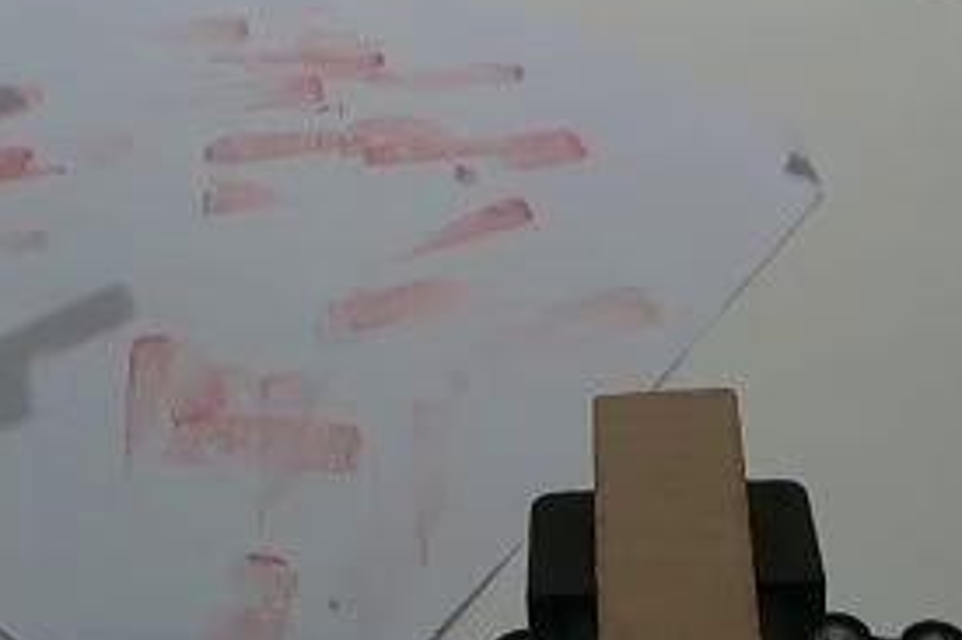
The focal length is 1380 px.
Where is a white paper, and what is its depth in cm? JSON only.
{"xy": [260, 316], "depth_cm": 31.6}
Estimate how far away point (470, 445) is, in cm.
29.4
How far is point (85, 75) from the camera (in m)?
0.37
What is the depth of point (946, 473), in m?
0.29
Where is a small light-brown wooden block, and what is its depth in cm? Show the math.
Pixel: (680, 610)
Edges: (598, 606), (756, 597)
Span in the image = √((756 − 598)² + (606 − 597)²) = 158 px
True span ≈ 1.7 cm
Depth = focal length × true span / span in the image = 1380 × 1.7 / 158 = 14.8 cm
